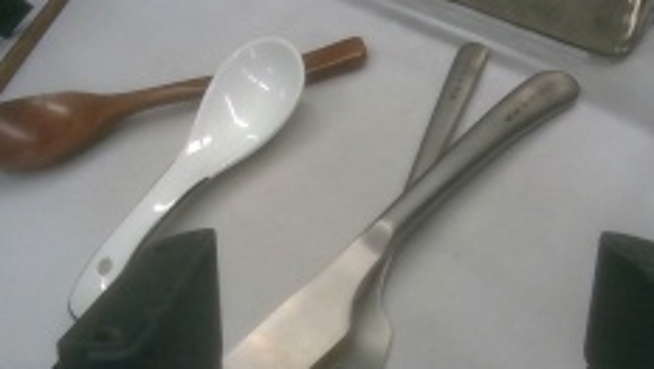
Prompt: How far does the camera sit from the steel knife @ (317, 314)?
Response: about 7 inches

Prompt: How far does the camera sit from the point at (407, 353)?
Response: about 7 inches

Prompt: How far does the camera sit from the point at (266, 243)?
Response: about 9 inches

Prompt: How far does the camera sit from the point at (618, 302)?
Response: about 3 inches

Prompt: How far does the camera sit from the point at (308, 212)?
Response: about 9 inches

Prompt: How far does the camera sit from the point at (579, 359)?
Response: about 7 inches

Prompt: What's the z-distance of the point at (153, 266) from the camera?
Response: about 4 inches

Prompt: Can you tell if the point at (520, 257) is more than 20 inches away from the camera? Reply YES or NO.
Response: NO

